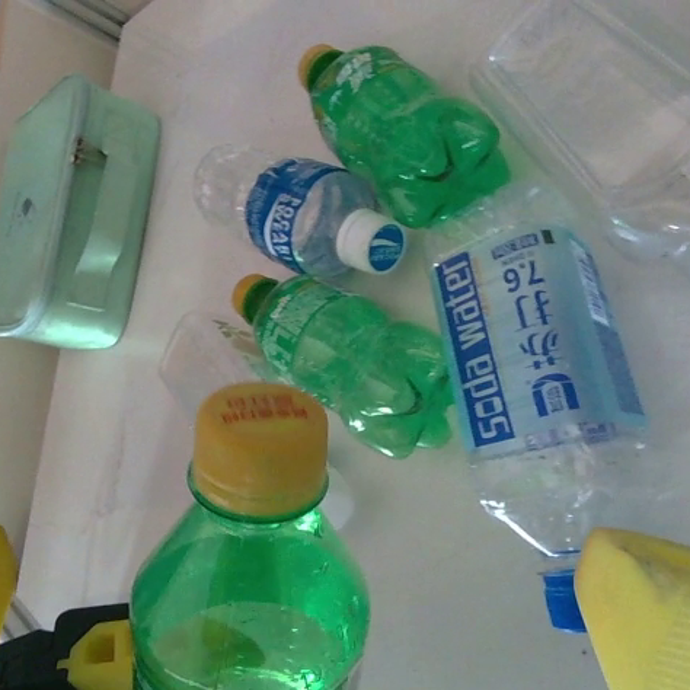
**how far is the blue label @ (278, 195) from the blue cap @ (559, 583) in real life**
8.8 inches or so.

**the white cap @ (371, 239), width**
1.3 inches, roughly.

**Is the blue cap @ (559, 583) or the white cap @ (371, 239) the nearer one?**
I'd say the blue cap.

